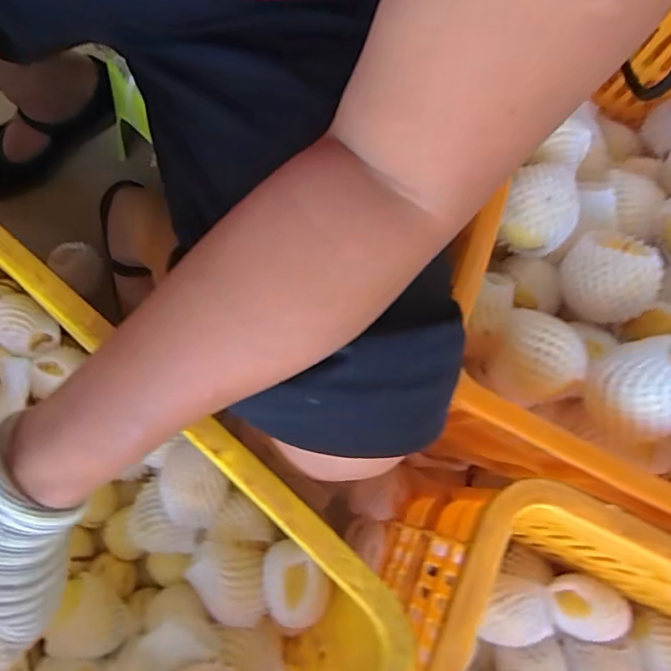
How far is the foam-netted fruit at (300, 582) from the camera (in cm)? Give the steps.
Endpoints: (290, 541), (291, 635)
True size ~ 7.5 cm
Size in pixels = sqrt((291 - 290)**2 + (635 - 541)**2) = 94 px
Focal length ~ 490 px
Depth = focal length * true size / size in pixels = 490 * 7.5 / 94 = 39.1 cm
